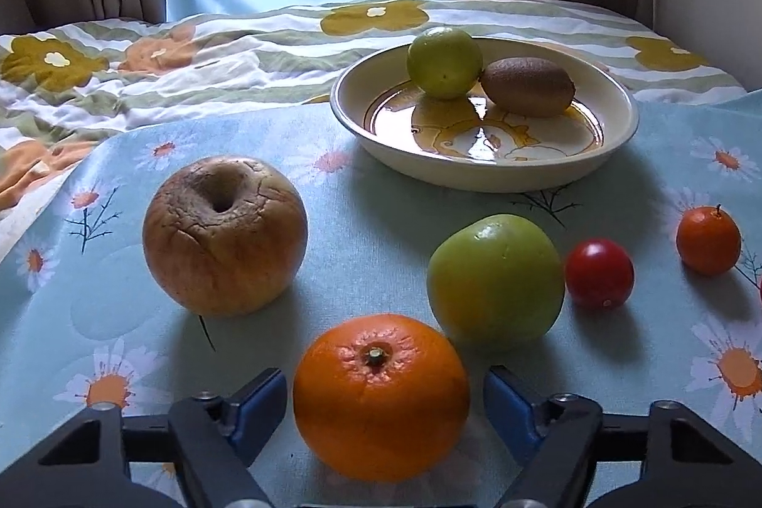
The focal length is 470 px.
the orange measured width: 5 cm
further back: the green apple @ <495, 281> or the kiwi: the kiwi
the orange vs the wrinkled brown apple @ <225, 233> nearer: the orange
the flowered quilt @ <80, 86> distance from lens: 92 cm
